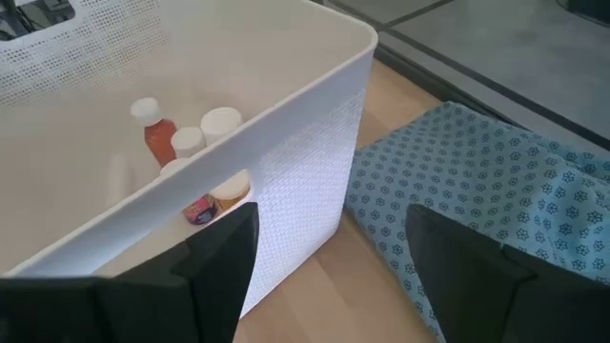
1. The blue-green patterned cloth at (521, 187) on the left side of the tool? True or false?
false
2. Operator check: the red bottle at (159, 128) left or right of TCP?
left
3. What forward distance along the gripper's axis separates the fingertips from the blue-green patterned cloth? (Unit: meters)
~0.165 m
